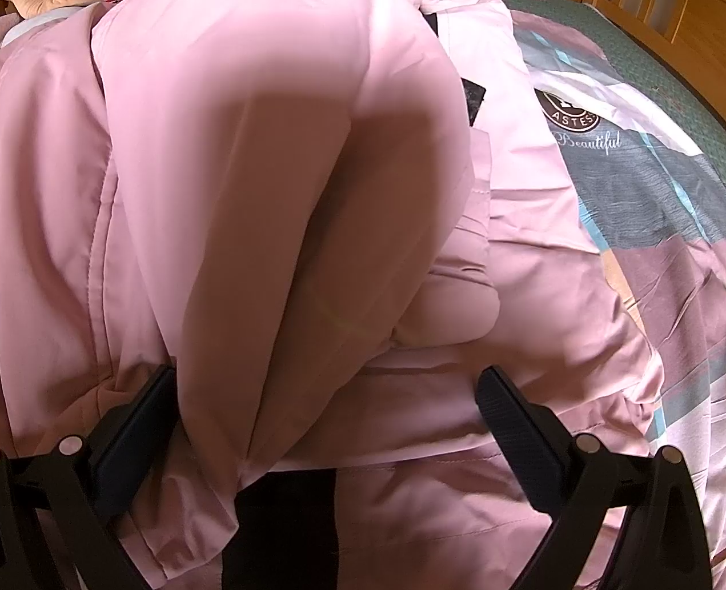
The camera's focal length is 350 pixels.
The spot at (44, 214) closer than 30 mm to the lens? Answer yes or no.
No
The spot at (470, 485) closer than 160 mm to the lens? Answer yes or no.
Yes
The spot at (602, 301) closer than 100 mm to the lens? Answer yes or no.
No
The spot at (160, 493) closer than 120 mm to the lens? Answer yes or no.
Yes
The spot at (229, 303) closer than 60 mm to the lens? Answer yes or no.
No
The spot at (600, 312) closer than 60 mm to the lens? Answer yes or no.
No
